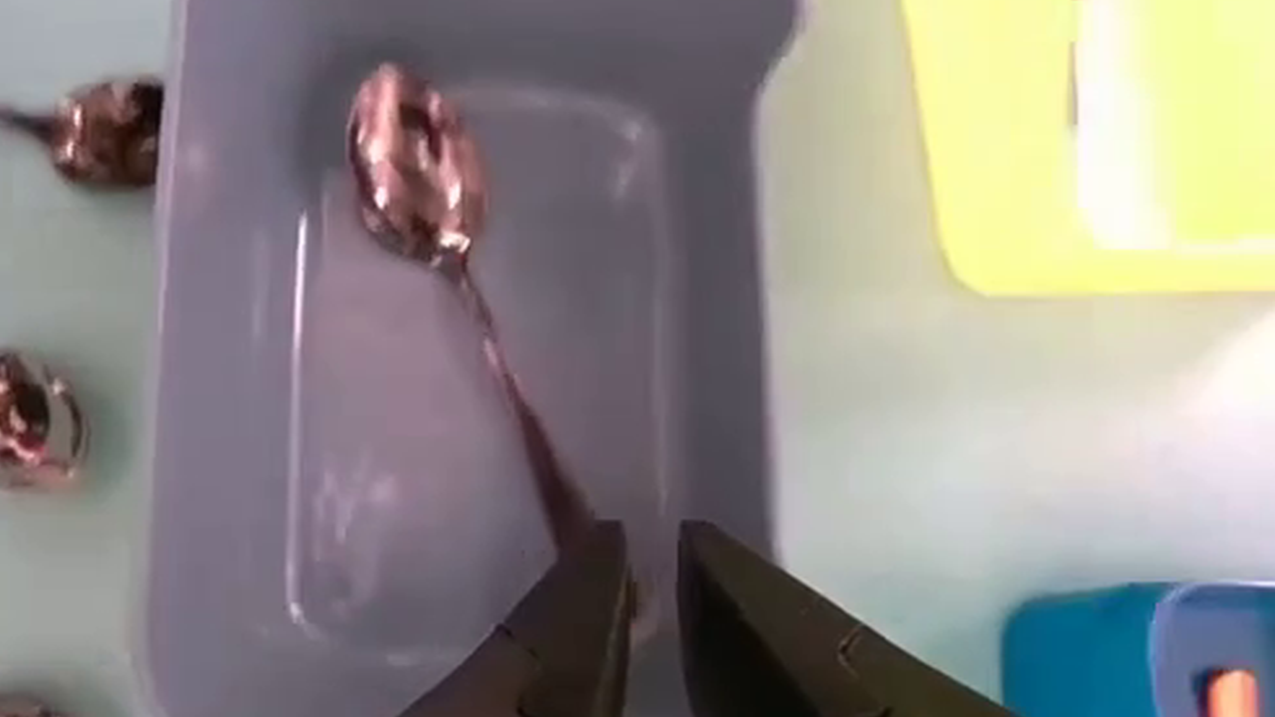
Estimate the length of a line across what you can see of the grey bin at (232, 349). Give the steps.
True span ≈ 14.3 cm
Edges: (160, 335), (762, 367)
Apparent span = √((762 − 160)² + (367 − 335)²) = 603 px
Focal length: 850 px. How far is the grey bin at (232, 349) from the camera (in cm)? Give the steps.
Depth = focal length × true span / apparent span = 850 × 14.3 / 603 = 20.2 cm
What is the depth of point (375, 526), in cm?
23.9
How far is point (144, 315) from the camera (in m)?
0.238
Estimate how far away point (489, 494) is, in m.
0.247
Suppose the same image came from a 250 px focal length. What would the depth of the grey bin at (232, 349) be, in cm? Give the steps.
Depth = focal length × true span / apparent span = 250 × 14.3 / 603 = 5.9 cm
